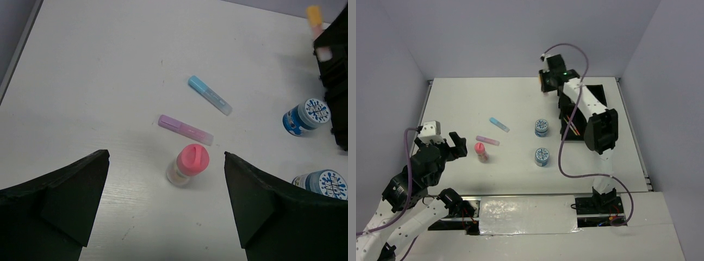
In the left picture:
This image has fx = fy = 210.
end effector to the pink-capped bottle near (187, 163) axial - 7.1 cm.
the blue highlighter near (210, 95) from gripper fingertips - 35.1 cm.
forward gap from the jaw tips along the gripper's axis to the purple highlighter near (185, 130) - 19.7 cm.
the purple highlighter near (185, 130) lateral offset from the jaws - 2.8 cm to the right.
